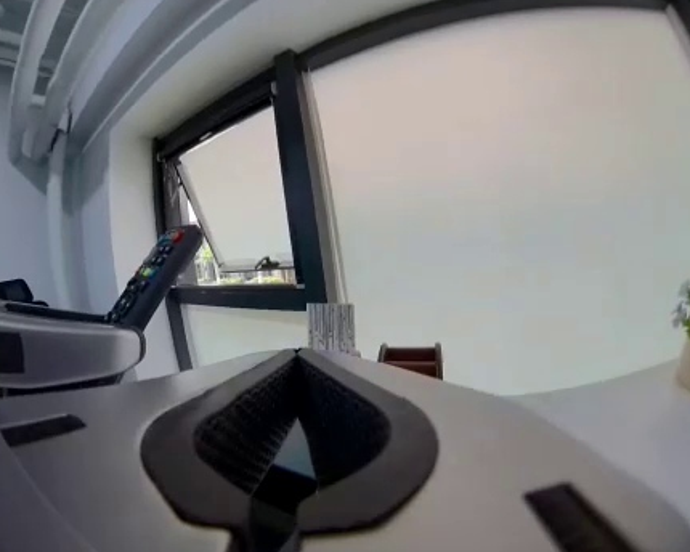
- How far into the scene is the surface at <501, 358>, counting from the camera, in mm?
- 723 millimeters
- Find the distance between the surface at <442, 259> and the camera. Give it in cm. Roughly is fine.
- 72 centimeters
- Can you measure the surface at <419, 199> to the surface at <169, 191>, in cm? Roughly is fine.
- 121 centimeters
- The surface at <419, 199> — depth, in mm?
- 706 millimeters
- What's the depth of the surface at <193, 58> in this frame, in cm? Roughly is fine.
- 51 centimeters
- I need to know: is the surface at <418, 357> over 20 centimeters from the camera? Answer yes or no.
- yes
